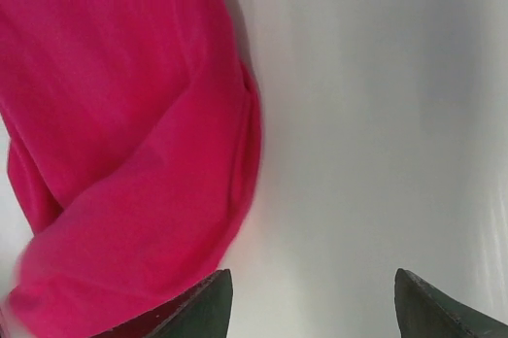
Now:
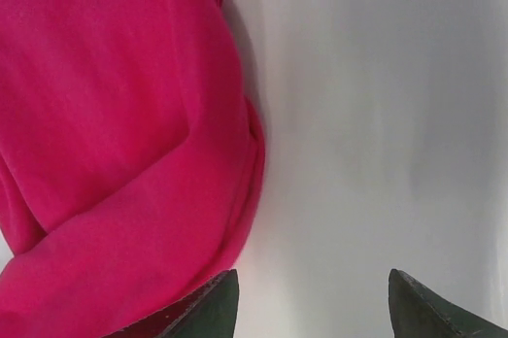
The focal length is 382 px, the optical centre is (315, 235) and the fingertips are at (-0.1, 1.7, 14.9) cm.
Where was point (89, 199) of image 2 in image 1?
[99, 172]
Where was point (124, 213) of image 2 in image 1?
[130, 185]
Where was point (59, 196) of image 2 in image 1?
[72, 171]
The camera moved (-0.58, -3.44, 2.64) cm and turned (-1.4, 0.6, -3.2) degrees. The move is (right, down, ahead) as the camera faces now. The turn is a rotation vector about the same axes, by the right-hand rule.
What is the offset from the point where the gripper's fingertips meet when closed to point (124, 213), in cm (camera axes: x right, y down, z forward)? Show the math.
Same point in image 1: (130, 185)
Lens distortion: small
Corrected for the turn = (130, 185) rotated by (1.4, -0.6, 3.2) degrees = (128, 165)
Shift in y = 165 - 213 = -48 px
Pixels from centre = 165 - 235 = -70 px
Depth = (focal length · move down - pixels from centre · move ahead) / shift = (382 · (-3.44) - (-70) · 2.64) / (-48) = (-1314.08 - (-184.8)) / (-48) = -1129.28 / (-48) = 23.5 cm
Right of the camera ≈ -11.9 cm
Down from the camera ≈ -1.4 cm
From the fingertips = (right, down, depth) - fingertips = (-11.9, -1.4, 23.5) - (-0.1, 1.7, 14.9) = (-11.8, -3.1, 8.6) cm
Between the fingers? no
